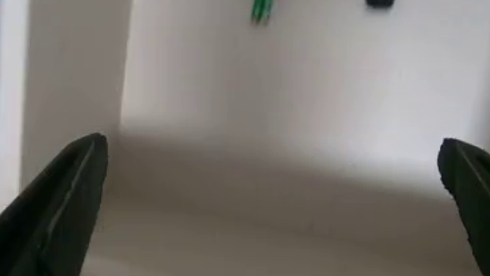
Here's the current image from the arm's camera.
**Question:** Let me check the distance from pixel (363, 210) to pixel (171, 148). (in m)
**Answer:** 0.190 m

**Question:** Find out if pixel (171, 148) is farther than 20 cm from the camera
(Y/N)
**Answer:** Y

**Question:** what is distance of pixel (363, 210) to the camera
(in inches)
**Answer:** 16.1 in

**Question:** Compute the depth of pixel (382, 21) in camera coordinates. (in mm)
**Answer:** 376 mm

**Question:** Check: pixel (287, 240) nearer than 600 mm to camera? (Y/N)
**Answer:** Y

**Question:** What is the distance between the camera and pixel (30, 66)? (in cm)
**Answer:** 27.1 cm

